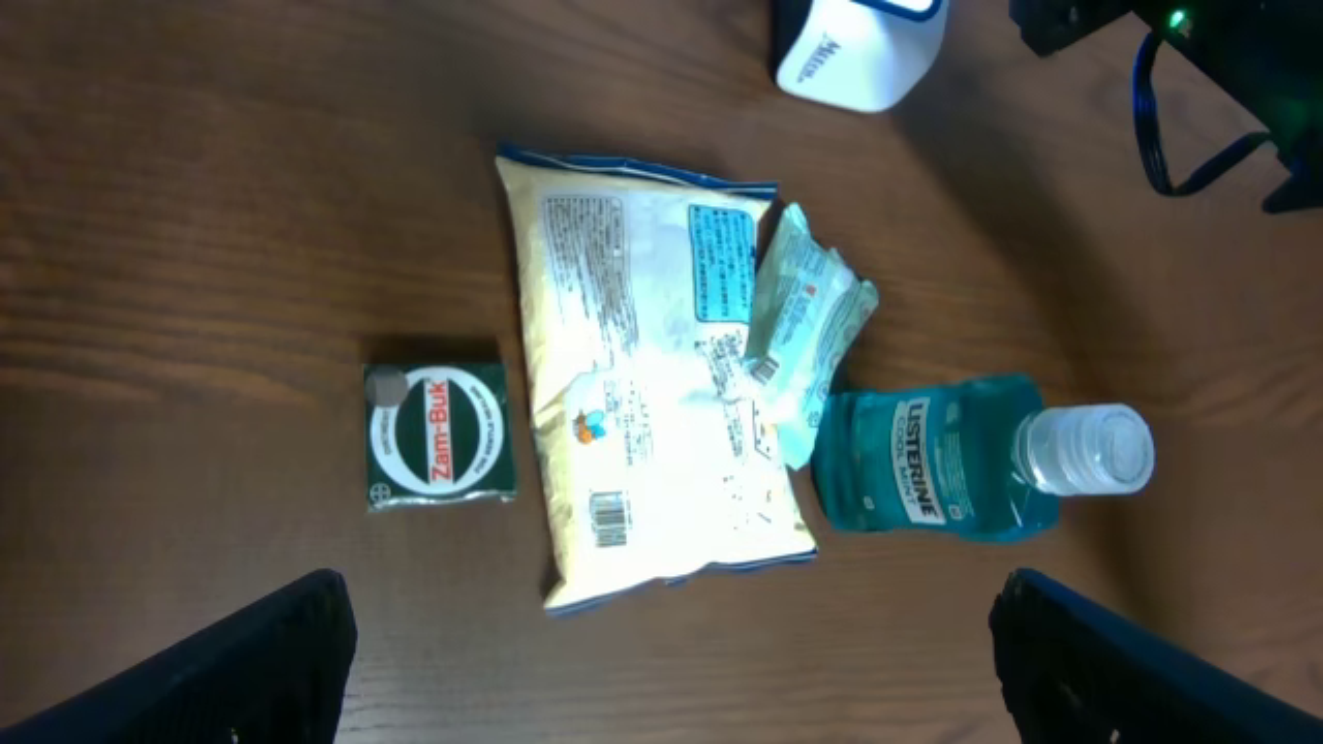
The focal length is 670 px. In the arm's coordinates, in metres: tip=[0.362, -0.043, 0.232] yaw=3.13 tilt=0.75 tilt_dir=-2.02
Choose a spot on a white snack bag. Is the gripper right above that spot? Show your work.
White snack bag: at (635, 230)
Where the gripper would land: (479, 541)
Gap right in the picture ≈ 0.050 m
Gap up in the picture ≈ 0.136 m
Picture right, in the arm's axes = (cos(yaw), sin(yaw)) = (cos(3.13), sin(3.13)) = (-1.000, 0.012)
Picture up, in the arm's axes = (-sin(yaw), cos(yaw)) = (-0.012, -1.000)
Move = gap right · picture right + gap up · picture up = 0.050 · (-1.000, 0.012) + 0.136 · (-0.012, -1.000) = (-0.052, -0.135) m
Goal = tip + move = (0.362, -0.043) + (-0.052, -0.135) = (0.310, -0.178) m
Length of the move = √((-0.052)² + (-0.135)²) = 0.145 m
Lined up (within 0.02 m)? 0.145 ≥ 0.02, so no
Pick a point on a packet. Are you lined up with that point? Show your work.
Packet: at (815, 302)
Where the gripper would land: (479, 541)
Gap right in the picture ≈ 0.163 m
Gap up in the picture ≈ 0.125 m
Picture right, in the arm's axes = (cos(yaw), sin(yaw)) = (cos(3.13), sin(3.13)) = (-1.000, 0.012)
Picture up, in the arm's axes = (-sin(yaw), cos(yaw)) = (-0.012, -1.000)
Move = gap right · picture right + gap up · picture up = 0.163 · (-1.000, 0.012) + 0.125 · (-0.012, -1.000) = (-0.165, -0.123) m
Goal = tip + move = (0.362, -0.043) + (-0.165, -0.123) = (0.197, -0.166) m
Length of the move = √((-0.165)² + (-0.123)²) = 0.206 m
Lined up (within 0.02 m)? 0.206 ≥ 0.02, so no
